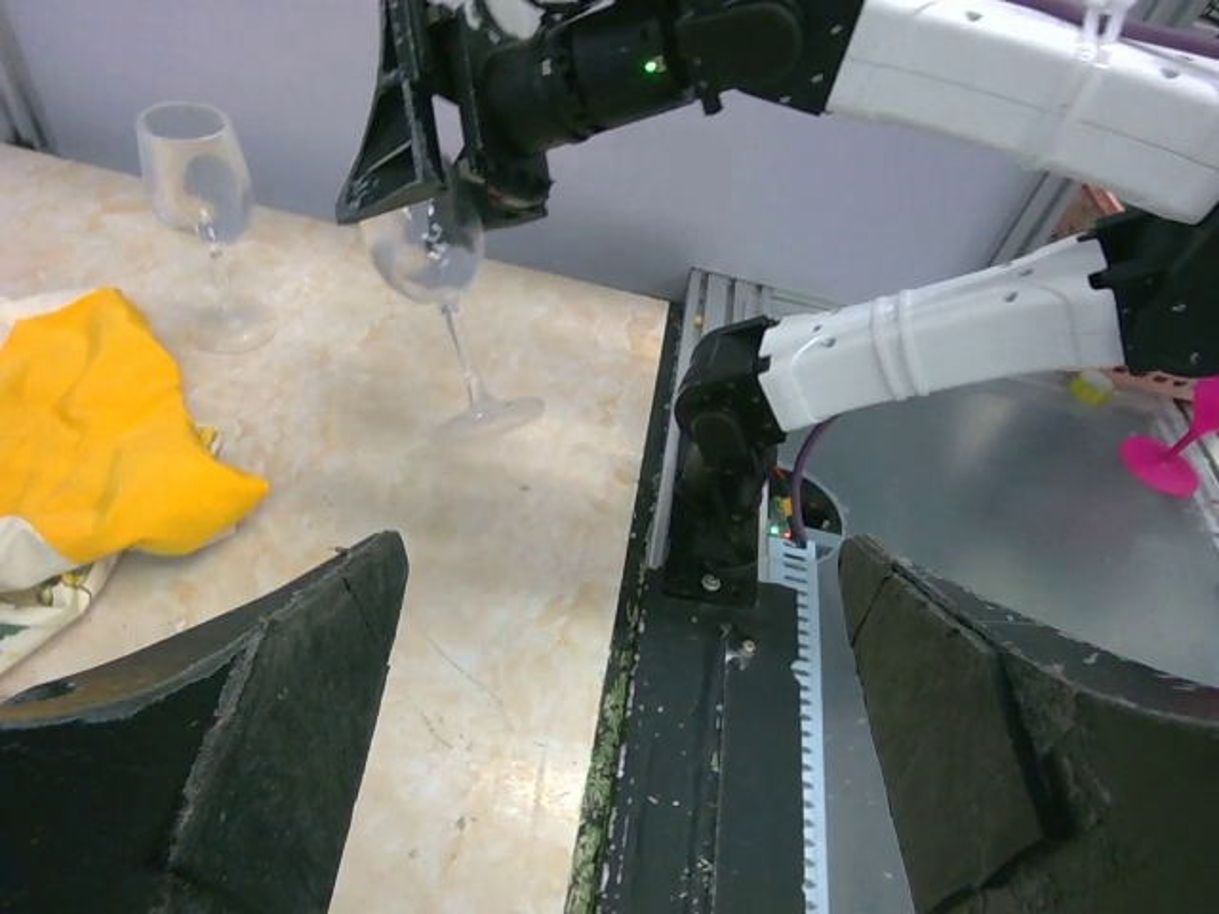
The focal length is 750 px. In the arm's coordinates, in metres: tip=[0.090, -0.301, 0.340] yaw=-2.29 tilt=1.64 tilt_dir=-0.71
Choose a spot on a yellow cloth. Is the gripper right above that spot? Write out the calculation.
Yellow cloth: at (107, 471)
Going straight down, the gripper lands: below the picture
Error right in the picture ≈ -0.294 m
Error up in the picture ≈ 0.221 m
Picture right, in the arm's axes = (cos(yaw), sin(yaw)) = (cos(-2.29), sin(-2.29)) = (-0.659, -0.752)
Picture up, in the arm's axes = (-sin(yaw), cos(yaw)) = (0.752, -0.659)
Move = error right × picture right + error up × picture up = -0.294 × (-0.659, -0.752) + 0.221 × (0.752, -0.659) = (0.360, 0.075) m
New position = tip + move = (0.090, -0.301) + (0.360, 0.075) = (0.450, -0.226) m
Length of the move = √(0.360² + 0.075²) = 0.368 m
Lined up (within 0.02 m)? 0.368 ≥ 0.02, so no
